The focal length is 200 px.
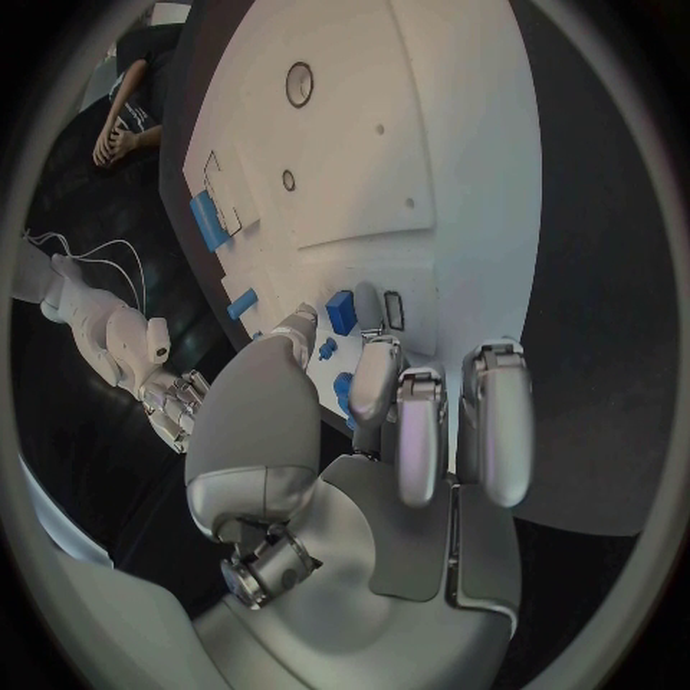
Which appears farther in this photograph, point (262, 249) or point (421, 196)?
point (262, 249)

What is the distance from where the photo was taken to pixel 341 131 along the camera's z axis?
77 mm

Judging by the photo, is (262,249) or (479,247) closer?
(479,247)

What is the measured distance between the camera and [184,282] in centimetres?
73.3

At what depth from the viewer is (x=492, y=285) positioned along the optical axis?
0.08 meters

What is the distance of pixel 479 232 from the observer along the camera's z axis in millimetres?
75

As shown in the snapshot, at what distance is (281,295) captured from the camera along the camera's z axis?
0.697 feet

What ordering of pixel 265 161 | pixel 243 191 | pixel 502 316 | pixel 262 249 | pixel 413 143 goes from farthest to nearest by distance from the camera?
pixel 262 249, pixel 243 191, pixel 265 161, pixel 502 316, pixel 413 143

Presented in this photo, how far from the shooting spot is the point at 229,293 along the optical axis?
286 mm

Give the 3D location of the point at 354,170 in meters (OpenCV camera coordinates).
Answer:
(0.004, -0.073, 0.087)

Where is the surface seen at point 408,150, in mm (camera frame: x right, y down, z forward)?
(27, -69, 68)

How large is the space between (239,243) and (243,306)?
64mm

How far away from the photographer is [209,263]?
329 mm

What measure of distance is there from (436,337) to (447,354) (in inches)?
0.57

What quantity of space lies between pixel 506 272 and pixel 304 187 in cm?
12.4

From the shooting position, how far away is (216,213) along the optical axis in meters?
0.18

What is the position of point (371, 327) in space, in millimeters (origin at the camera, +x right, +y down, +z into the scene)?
(17, -10, 134)

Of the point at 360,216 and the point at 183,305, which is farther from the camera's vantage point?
the point at 183,305

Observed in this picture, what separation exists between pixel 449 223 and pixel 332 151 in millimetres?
68

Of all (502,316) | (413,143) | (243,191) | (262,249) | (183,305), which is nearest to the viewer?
(413,143)

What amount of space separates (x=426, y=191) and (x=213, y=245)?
0.23m

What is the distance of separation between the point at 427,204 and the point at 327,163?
0.06 m

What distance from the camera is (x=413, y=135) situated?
63mm
